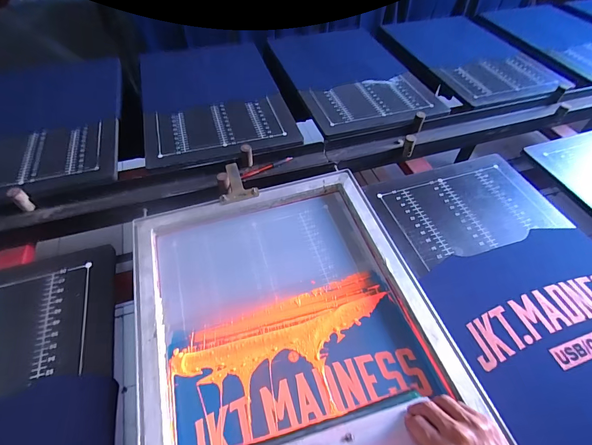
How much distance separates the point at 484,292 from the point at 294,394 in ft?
1.26

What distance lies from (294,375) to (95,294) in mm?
376

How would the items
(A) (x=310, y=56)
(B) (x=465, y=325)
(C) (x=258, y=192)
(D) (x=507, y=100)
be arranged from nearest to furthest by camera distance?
(B) (x=465, y=325) → (C) (x=258, y=192) → (D) (x=507, y=100) → (A) (x=310, y=56)

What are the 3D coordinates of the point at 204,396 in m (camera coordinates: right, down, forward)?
(-0.134, 0.255, 0.472)

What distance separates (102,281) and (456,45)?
133.4 centimetres

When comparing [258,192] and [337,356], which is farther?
[258,192]

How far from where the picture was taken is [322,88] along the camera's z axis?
98.0 centimetres

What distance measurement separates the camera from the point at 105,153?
0.79 m

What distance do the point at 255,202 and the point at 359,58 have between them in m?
0.76

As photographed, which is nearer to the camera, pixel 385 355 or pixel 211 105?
pixel 385 355

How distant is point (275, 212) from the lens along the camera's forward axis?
668mm

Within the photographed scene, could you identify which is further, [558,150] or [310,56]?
[310,56]

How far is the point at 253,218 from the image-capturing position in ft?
2.16

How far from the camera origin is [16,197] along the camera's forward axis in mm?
624

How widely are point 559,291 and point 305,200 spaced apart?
49.7 centimetres

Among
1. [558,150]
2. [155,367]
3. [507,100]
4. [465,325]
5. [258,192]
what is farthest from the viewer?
[507,100]

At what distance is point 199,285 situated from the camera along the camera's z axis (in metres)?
0.58

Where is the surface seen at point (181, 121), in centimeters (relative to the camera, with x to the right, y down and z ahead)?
(-30.9, -27.3, 86.6)

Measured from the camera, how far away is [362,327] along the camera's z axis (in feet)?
1.75

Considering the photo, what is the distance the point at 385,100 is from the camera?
93.9 centimetres

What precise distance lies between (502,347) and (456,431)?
24.5cm

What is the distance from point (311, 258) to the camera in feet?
2.00

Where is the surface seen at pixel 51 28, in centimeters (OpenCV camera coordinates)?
(-127.6, -101.1, 168.1)
